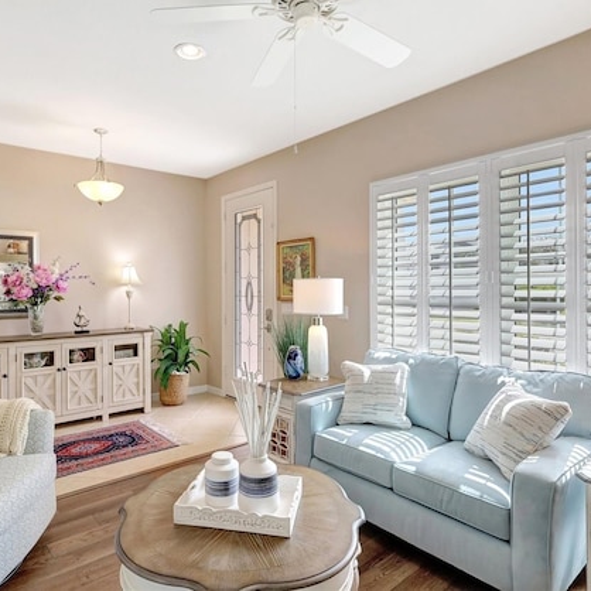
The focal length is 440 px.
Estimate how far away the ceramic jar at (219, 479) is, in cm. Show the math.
Edges: (222, 450), (222, 507)
Physical span ≈ 20.0 cm
Apparent span = 507 − 450 = 57 px
Depth = focal length × physical span / apparent span = 440 × 20.0 / 57 = 154.4 cm
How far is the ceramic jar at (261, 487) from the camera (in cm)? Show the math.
Edges: (259, 456), (259, 514)
Physical span ≈ 20.4 cm
Apparent span = 514 − 456 = 58 px
Depth = focal length × physical span / apparent span = 440 × 20.4 / 58 = 154.8 cm
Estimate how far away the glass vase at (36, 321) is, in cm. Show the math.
Edges: (35, 305), (35, 334)
Physical span ≈ 28.7 cm
Apparent span = 334 − 305 = 29 px
Depth = focal length × physical span / apparent span = 440 × 28.7 / 29 = 435.4 cm
